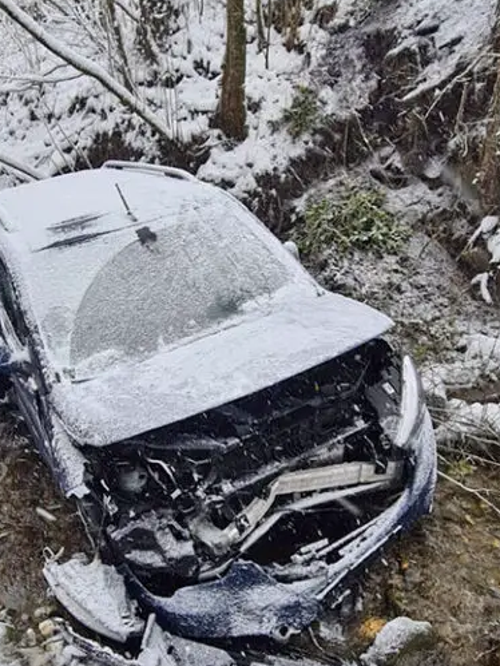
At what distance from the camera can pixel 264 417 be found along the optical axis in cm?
297

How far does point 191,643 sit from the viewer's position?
95.5 inches

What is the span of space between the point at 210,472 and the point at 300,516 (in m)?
0.50

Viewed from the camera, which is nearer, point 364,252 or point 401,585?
point 401,585

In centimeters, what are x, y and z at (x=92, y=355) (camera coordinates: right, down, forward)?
(-80, 12, 320)

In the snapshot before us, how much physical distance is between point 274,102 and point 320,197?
62.6 inches

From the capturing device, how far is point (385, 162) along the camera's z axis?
279 inches

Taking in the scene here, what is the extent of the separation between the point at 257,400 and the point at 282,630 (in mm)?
1052

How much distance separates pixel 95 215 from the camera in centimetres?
394

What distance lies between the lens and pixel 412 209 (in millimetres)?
6647

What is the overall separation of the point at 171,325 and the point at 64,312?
58cm

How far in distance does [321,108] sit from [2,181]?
4.63 m

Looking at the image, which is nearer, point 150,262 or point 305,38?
point 150,262

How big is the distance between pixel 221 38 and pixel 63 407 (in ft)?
24.6

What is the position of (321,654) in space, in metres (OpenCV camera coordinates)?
(0.30, 1.40, 2.70)

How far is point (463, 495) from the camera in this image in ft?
12.6

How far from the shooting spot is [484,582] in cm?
322

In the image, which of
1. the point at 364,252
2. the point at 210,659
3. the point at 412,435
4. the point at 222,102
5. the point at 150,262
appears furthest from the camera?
the point at 222,102

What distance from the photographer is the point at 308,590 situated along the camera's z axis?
245 centimetres

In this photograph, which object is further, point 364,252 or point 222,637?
point 364,252

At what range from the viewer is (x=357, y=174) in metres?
7.18

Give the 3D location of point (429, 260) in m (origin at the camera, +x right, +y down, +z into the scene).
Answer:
(1.67, -0.66, 6.24)

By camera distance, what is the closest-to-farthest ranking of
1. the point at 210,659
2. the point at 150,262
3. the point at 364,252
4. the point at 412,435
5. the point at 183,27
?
the point at 210,659 < the point at 412,435 < the point at 150,262 < the point at 364,252 < the point at 183,27
